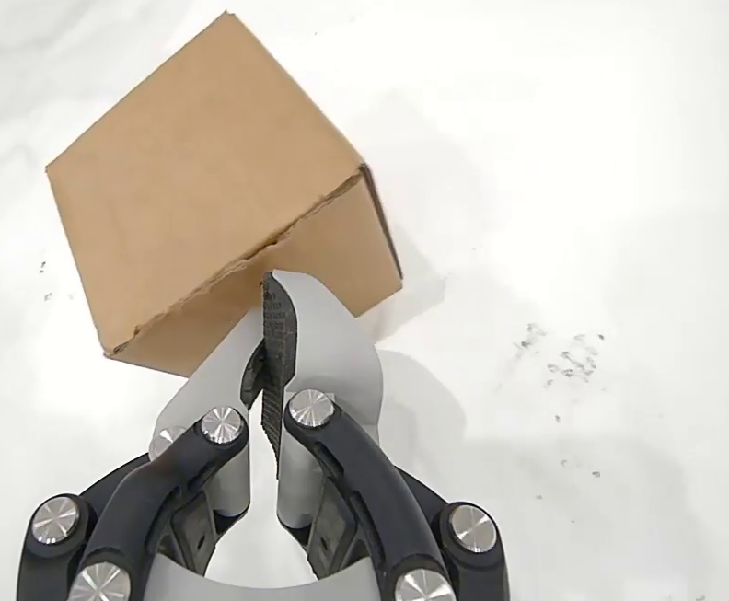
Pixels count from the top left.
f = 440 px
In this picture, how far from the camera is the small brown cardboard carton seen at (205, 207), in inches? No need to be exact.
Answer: Maybe 4 in.
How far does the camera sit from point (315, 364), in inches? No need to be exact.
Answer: Estimated at 4 in.
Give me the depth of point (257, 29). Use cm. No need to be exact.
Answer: Depth: 24 cm.
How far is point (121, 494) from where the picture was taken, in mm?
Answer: 65 mm or so.
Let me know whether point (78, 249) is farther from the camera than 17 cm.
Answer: No.
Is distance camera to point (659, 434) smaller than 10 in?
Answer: Yes.
